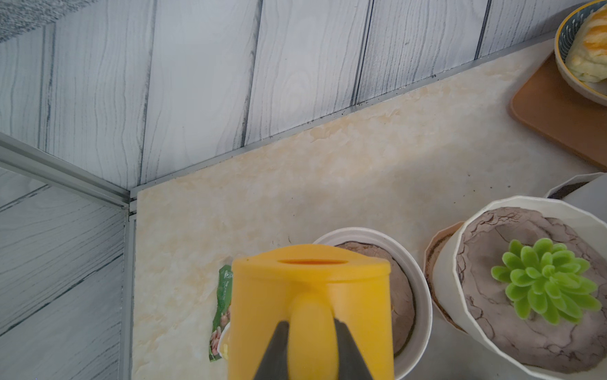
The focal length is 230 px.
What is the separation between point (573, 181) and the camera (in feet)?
1.01

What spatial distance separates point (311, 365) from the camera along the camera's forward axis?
0.06 meters

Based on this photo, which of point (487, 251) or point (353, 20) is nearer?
point (487, 251)

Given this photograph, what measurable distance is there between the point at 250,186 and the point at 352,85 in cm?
24.2

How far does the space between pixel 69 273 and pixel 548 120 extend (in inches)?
30.69

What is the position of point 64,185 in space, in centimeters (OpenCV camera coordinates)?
(-39.3, -0.7, 38.2)

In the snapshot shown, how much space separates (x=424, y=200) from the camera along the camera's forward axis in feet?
1.15

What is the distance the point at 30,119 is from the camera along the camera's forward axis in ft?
1.02

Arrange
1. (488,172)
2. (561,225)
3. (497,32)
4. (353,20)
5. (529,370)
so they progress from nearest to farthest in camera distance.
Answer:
(529,370) → (561,225) → (353,20) → (488,172) → (497,32)

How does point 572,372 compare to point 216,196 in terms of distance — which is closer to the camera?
point 572,372

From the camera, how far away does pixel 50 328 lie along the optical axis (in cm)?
32.9

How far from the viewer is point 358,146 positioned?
0.40m

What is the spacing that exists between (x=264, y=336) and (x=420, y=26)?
0.42m

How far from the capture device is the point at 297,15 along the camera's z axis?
0.979 ft

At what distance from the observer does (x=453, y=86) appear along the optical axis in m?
0.41

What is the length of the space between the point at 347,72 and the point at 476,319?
34.5 centimetres

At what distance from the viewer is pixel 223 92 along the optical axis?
1.165 feet

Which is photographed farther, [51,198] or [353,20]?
[51,198]

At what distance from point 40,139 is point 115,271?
234mm

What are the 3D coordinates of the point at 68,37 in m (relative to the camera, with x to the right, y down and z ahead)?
(-0.252, -0.153, 0.255)

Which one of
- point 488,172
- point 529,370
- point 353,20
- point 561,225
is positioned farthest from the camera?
point 488,172

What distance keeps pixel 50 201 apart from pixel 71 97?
17.8 cm

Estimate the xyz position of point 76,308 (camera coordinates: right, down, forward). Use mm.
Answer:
(-362, 175, 363)
